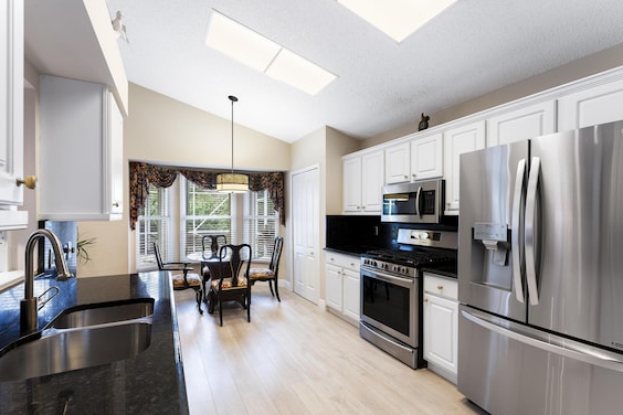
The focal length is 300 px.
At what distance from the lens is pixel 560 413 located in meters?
1.60

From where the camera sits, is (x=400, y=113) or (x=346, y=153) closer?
(x=400, y=113)

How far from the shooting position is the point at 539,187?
171 cm

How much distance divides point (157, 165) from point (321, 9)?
3579mm

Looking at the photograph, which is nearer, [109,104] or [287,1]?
[109,104]

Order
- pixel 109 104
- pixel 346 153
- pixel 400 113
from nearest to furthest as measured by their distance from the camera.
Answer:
pixel 109 104 → pixel 400 113 → pixel 346 153

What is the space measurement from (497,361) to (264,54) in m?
3.17

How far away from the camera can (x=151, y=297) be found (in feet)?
5.10

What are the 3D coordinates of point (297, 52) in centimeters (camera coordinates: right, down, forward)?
(-13, -139, 270)

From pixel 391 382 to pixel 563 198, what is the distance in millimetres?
1770

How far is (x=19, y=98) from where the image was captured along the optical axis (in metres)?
0.62

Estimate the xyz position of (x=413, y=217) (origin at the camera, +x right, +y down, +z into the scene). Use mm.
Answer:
(983, 106, 2945)

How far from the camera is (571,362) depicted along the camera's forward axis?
157 centimetres

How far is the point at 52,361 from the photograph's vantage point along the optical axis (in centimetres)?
106

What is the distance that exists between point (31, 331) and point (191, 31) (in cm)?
265

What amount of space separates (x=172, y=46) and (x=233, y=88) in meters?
0.81

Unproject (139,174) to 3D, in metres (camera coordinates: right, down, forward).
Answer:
(-2.60, -0.49, 4.32)

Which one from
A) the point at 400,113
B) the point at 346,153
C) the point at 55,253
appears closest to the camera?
the point at 55,253

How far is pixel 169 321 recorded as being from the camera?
124 centimetres

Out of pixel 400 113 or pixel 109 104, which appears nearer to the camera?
pixel 109 104

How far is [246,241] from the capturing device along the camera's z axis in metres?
5.59

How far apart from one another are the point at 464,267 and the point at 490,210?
0.44 meters

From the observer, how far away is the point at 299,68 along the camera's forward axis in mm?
3147
